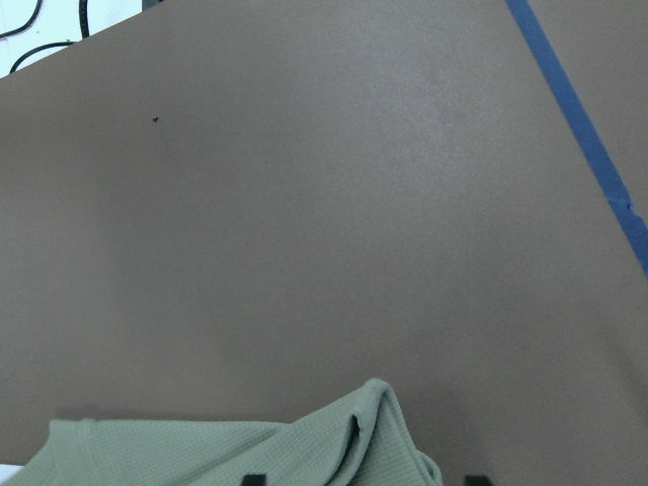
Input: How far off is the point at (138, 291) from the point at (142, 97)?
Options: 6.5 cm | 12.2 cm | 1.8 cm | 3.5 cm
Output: 12.2 cm
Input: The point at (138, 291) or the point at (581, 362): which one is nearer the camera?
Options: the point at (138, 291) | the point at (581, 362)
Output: the point at (581, 362)
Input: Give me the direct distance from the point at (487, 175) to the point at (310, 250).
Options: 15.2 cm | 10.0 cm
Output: 10.0 cm
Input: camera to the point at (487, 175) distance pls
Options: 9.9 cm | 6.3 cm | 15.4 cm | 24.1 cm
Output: 24.1 cm
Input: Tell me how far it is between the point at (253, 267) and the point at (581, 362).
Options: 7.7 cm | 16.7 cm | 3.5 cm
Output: 16.7 cm
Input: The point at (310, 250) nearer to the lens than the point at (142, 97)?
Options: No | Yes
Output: Yes
